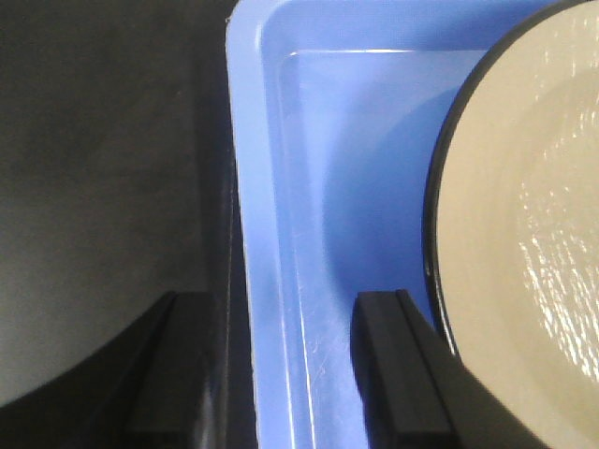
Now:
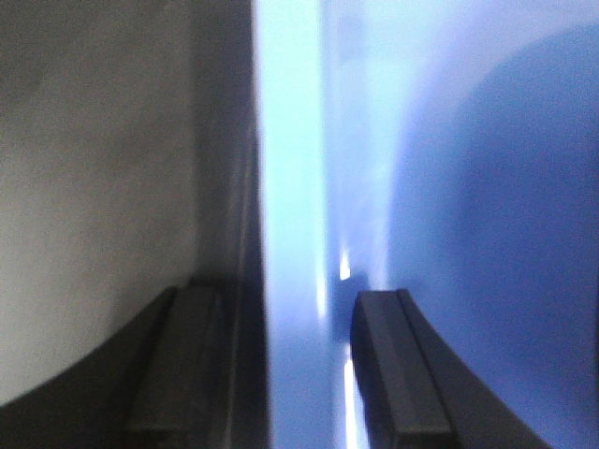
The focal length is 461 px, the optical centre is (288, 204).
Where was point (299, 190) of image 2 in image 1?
[270, 176]
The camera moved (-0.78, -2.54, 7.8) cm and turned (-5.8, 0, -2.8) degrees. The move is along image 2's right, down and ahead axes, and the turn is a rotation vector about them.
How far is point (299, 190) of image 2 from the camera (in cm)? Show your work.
In image 1: (270, 176)
Lens distortion: small
Without the rotation = (270, 176) rotated by (5.8, 0, 2.8) degrees = (272, 128)
Disparity in y = 128 - 190 = -62 px
Pixels from centre = 128 - 204 = -76 px
Depth = (focal length · move down - pixels from centre · move ahead) / disparity = (461 · (-2.54) - (-76) · 7.8) / (-62) = (-1170.94 - (-592.8)) / (-62) = -578.14 / (-62) = 9.3 cm
